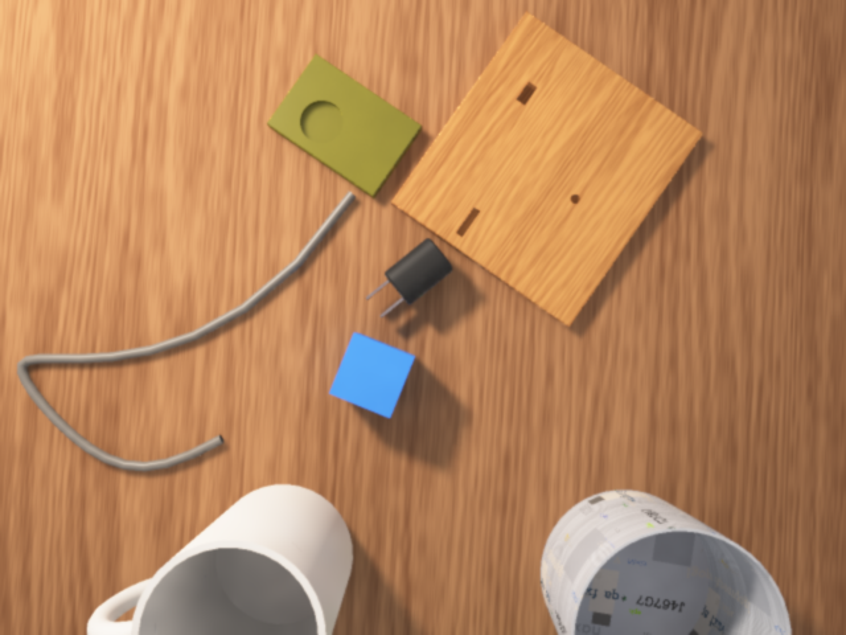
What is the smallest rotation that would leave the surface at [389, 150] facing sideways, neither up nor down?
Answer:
90 degrees
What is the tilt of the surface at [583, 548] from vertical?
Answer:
1 degree
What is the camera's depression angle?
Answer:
88 degrees
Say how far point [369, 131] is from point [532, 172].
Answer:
3.8 inches
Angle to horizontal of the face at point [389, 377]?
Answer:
0 degrees
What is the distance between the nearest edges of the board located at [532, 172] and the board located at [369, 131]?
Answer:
0.4 inches
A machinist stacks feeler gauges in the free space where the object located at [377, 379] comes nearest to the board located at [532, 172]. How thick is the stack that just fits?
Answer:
2.5 inches
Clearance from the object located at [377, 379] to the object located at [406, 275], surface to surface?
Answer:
0.5 inches
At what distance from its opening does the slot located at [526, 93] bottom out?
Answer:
0.2 inches
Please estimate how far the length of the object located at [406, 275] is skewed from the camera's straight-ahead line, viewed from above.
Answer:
47 degrees
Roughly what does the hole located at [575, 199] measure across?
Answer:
0.2 inches
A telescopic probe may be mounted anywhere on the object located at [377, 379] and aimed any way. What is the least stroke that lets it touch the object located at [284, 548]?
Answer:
2.3 inches
